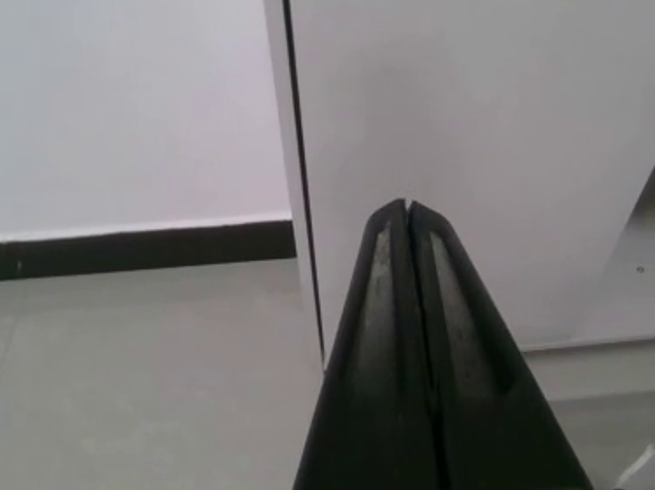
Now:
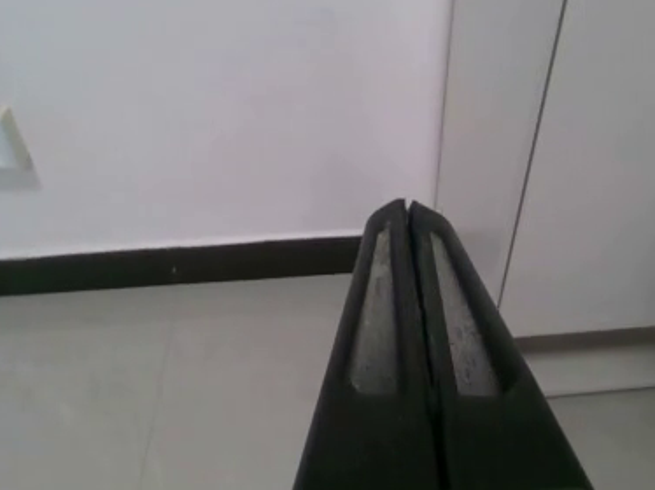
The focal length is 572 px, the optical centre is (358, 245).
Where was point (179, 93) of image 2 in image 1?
out of view
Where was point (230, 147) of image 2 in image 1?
[41, 134]
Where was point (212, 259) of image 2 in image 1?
[53, 253]
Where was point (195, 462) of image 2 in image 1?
[6, 488]
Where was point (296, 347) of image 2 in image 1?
[140, 353]
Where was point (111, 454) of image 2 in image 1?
out of view
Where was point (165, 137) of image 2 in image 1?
out of view
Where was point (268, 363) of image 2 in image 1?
[106, 371]
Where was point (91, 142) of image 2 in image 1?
out of view
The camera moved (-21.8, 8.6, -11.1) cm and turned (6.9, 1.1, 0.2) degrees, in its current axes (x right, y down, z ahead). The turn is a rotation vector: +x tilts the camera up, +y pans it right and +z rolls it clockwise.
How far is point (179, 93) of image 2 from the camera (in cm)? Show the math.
Match in image 1: out of view, so can't triangulate
Estimated depth ≈ 74.6 cm
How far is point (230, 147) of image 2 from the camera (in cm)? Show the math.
Match in image 1: (41, 134)
Lens distortion: small
With the camera's turn undone = (41, 134) rotated by (-6.9, -1.1, -0.2) degrees = (31, 204)
Disparity in x = 31 − 230 = -199 px
Pixels from centre = 31 − 358 = -327 px
Depth = (focal length × move right − pixels from centre × move ahead) / disparity = (572 × (-21.8) − (-327) × (-11.1)) / (-199) = (-12469.6 − 3629.7) / (-199) = -16099.3 / (-199) = 80.9 cm
